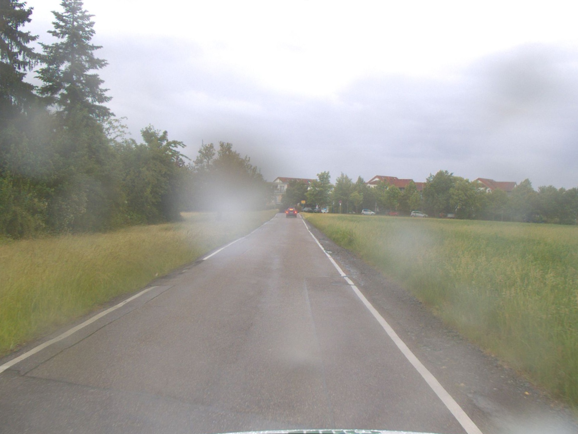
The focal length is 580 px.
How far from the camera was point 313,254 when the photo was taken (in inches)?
846

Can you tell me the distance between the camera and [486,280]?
367 inches

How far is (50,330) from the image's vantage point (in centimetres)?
803

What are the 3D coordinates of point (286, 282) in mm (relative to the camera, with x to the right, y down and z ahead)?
(-48, 1381, 12981)

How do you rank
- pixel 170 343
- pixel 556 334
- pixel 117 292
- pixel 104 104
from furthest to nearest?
pixel 104 104, pixel 117 292, pixel 170 343, pixel 556 334

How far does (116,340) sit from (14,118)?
83.9 ft

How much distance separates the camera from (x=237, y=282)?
12737 millimetres

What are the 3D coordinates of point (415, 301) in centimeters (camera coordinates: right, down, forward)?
(233, 148, 1070)

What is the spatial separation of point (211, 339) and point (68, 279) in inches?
177

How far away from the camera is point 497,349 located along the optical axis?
672 centimetres

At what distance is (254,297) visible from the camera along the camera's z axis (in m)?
10.6

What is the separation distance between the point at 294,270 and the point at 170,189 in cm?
3528

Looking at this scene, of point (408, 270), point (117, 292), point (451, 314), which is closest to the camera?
point (451, 314)

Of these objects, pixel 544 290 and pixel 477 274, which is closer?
pixel 544 290

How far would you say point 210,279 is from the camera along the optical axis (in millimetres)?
13447

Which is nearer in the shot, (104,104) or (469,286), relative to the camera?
(469,286)

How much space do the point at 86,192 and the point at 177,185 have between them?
1654 cm

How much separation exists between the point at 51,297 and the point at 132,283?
3364 millimetres

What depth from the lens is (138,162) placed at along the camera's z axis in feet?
159

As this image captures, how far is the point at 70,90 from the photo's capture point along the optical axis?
34799 mm

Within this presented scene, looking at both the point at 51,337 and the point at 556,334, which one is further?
the point at 51,337

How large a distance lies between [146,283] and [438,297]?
6546 millimetres

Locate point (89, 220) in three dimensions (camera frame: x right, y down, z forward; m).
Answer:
(-11.84, 0.17, 35.03)
